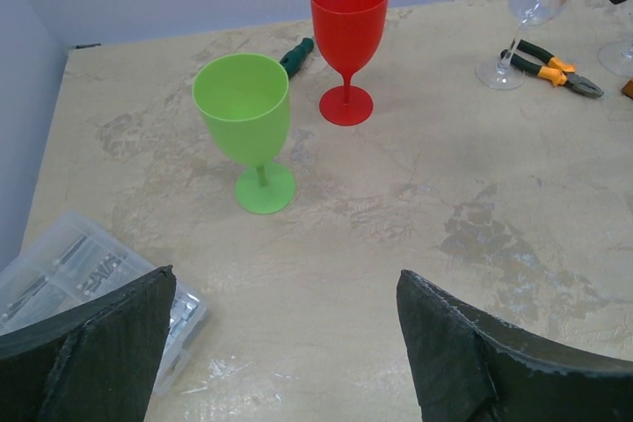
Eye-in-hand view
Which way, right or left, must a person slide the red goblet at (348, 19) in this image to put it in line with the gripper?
left
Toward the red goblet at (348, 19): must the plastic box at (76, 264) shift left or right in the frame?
right
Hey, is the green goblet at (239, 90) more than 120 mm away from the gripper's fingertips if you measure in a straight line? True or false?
true
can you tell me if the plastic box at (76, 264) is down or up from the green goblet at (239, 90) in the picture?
down
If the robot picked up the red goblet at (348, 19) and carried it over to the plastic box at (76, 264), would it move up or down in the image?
down
